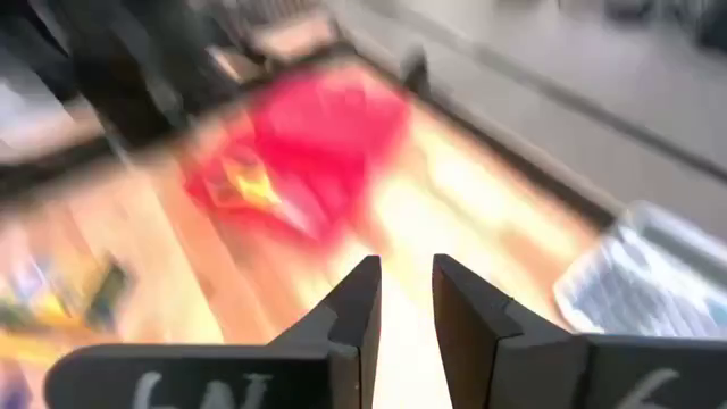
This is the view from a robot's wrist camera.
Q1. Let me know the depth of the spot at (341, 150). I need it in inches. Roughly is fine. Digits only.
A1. 20

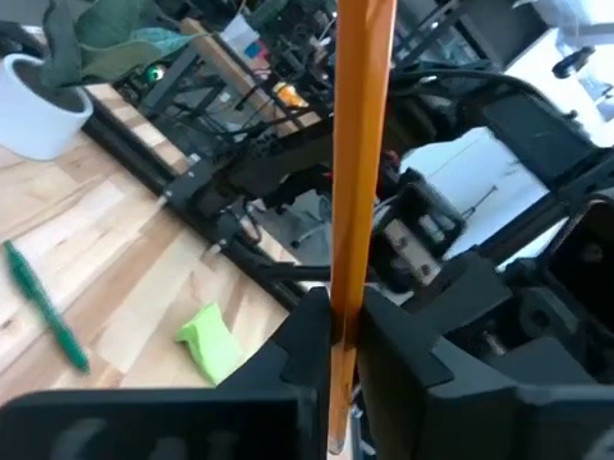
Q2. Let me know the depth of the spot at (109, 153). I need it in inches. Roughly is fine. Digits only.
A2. 24

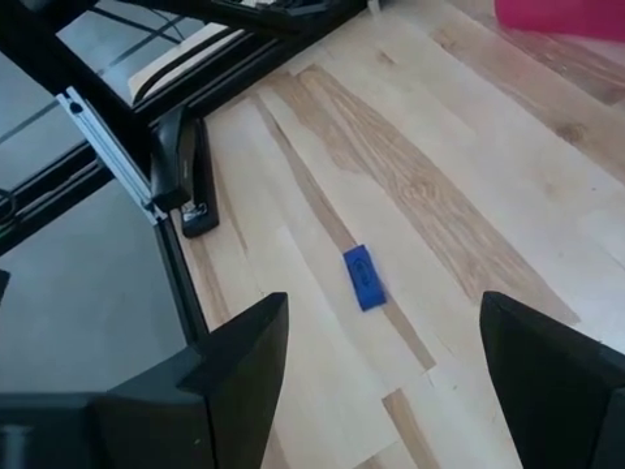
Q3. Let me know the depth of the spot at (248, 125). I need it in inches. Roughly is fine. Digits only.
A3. 18

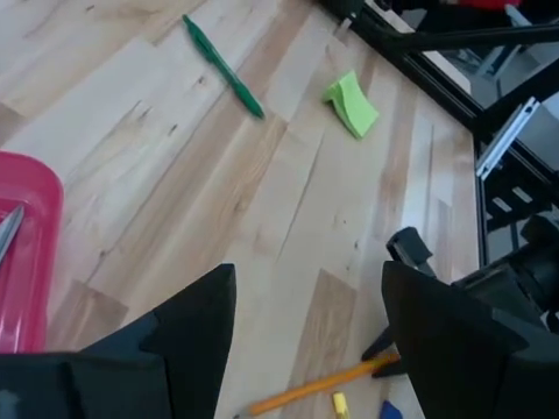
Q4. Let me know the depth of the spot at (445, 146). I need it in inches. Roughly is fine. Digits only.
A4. 24

